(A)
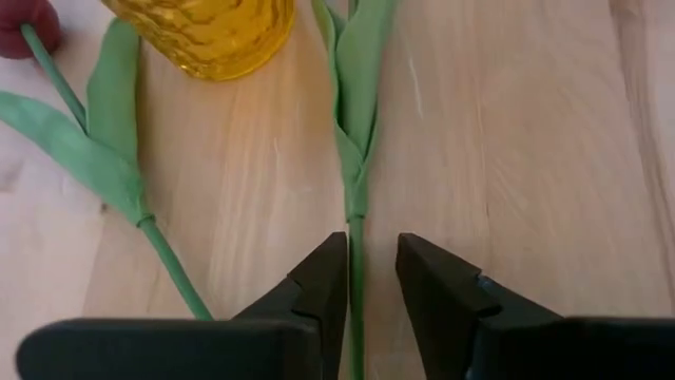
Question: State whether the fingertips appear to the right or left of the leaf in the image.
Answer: right

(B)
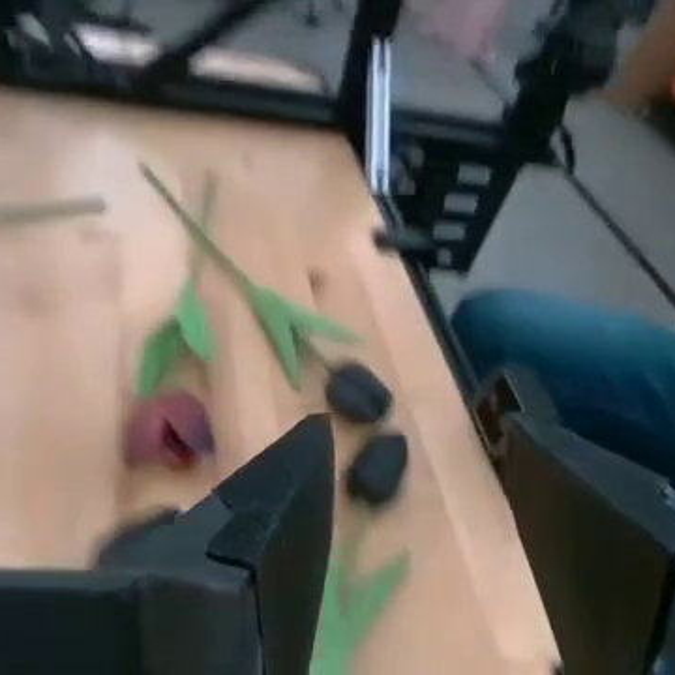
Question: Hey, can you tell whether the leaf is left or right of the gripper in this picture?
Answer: left

